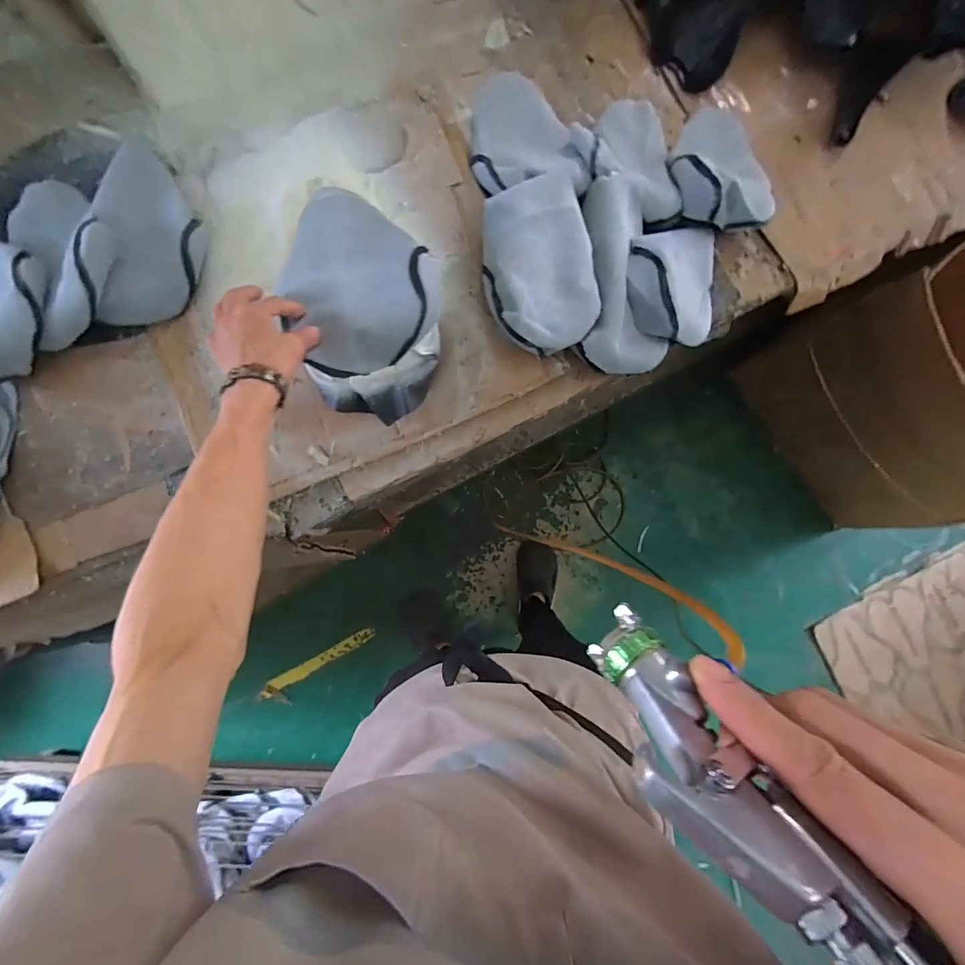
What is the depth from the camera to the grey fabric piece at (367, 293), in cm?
57.4
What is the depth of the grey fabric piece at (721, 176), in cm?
77.3
